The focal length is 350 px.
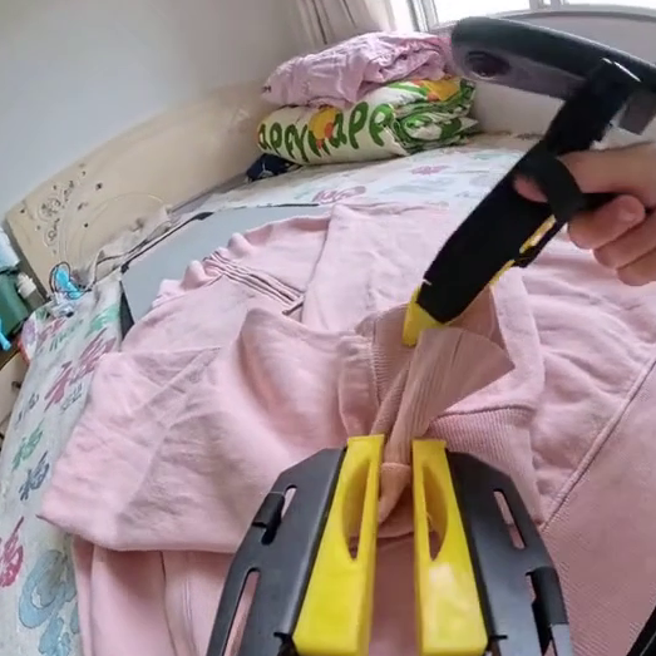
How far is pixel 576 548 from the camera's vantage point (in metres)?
0.14

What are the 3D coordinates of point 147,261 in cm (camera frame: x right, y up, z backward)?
(-71.1, 29.5, -134.6)

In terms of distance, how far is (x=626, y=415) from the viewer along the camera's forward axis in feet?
0.63

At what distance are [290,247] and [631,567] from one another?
0.68 m

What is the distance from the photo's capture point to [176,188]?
2266 mm

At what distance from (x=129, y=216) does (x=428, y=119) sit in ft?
5.97

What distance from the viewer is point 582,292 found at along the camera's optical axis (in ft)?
1.05

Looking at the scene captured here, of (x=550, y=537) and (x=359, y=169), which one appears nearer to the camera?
(x=550, y=537)

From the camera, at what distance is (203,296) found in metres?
0.65

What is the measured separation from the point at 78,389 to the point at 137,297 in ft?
1.12

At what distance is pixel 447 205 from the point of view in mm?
725

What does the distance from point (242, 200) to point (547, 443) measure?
5.741 ft

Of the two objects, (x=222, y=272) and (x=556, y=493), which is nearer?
(x=556, y=493)

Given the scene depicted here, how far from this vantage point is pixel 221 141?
92.30 inches

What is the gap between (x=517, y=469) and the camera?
18.7 centimetres

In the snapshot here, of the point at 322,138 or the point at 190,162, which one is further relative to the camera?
the point at 190,162

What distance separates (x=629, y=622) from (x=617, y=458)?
0.362 feet

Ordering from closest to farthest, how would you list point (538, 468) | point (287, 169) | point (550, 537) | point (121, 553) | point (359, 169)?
point (550, 537), point (538, 468), point (121, 553), point (359, 169), point (287, 169)

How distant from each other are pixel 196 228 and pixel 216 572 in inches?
57.91

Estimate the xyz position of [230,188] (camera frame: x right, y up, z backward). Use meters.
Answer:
(-0.658, 0.943, -2.314)

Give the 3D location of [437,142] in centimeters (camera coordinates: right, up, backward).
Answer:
(47.1, 92.3, -158.4)

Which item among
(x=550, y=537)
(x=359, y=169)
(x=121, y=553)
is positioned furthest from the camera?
(x=359, y=169)

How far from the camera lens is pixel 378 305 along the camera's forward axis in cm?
40.1
